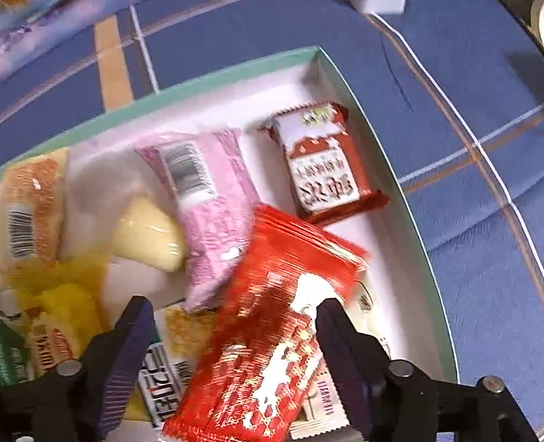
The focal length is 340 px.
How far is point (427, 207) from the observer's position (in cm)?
19.5

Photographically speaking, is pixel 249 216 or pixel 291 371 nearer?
pixel 291 371

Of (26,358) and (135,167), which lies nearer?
(26,358)

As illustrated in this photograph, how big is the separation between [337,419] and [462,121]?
211mm

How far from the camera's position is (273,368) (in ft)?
0.440

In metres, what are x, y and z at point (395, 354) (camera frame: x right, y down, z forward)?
(0.072, 0.075, 0.170)

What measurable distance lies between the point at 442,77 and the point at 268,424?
260mm

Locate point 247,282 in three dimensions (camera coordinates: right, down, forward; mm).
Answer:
(-11, 28, 148)

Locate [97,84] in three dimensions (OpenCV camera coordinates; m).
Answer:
(-0.150, -0.121, 0.246)

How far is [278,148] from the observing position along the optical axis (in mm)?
191

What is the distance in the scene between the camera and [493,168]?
0.199 meters

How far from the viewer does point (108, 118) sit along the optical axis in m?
0.202

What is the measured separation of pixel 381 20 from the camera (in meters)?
0.244

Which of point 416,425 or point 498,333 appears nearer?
point 416,425

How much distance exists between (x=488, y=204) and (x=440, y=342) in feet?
0.331

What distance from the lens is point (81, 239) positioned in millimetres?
202

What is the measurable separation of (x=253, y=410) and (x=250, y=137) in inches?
6.37

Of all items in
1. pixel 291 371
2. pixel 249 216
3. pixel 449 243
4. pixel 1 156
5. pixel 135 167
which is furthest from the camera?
pixel 1 156

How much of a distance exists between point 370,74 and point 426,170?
0.276 ft

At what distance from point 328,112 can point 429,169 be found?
3.08 inches

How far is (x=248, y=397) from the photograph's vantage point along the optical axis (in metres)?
0.129

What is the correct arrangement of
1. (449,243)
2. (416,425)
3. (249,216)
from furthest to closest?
(449,243) > (249,216) > (416,425)

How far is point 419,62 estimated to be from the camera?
0.227 metres
